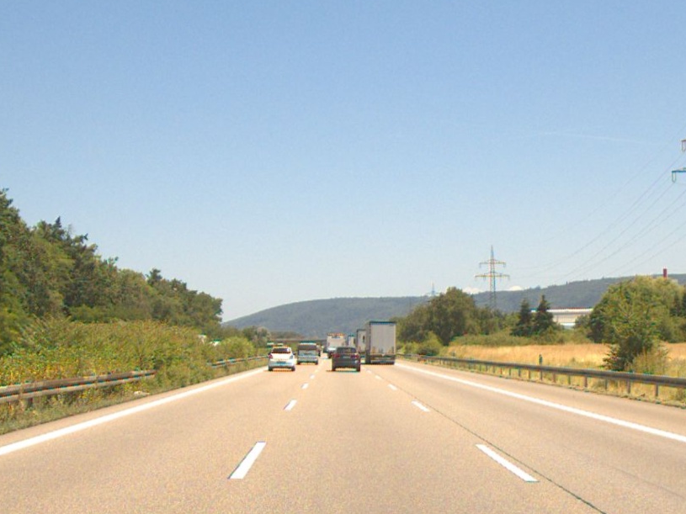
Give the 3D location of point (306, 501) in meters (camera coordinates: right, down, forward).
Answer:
(-0.36, 2.35, 13.59)

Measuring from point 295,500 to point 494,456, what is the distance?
6.28m

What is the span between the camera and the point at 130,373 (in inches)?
1617

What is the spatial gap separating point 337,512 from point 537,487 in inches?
128

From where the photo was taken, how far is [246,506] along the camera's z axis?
42.6ft

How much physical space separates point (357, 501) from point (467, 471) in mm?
3707

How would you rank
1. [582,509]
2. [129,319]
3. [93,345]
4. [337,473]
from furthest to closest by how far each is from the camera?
1. [129,319]
2. [93,345]
3. [337,473]
4. [582,509]

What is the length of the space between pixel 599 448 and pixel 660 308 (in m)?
41.1

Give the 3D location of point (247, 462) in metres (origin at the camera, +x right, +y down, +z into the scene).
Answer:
(-1.27, 2.59, 17.84)

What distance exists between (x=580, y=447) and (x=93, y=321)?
25306 millimetres

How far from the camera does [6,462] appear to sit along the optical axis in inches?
701

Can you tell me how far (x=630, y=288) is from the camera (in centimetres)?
6193

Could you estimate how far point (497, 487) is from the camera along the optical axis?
15077mm

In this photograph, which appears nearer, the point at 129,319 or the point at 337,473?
the point at 337,473

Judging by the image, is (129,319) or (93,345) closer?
(93,345)

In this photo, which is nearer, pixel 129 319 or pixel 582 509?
pixel 582 509

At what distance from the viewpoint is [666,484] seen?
15.4m

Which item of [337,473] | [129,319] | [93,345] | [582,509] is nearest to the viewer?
[582,509]

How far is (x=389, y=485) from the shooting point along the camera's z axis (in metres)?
15.1

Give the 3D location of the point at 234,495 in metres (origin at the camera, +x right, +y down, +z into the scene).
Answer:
(-1.13, 2.36, 14.06)

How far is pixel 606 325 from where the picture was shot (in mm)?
62949

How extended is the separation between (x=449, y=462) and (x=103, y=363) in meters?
20.8

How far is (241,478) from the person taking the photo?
15.8 metres
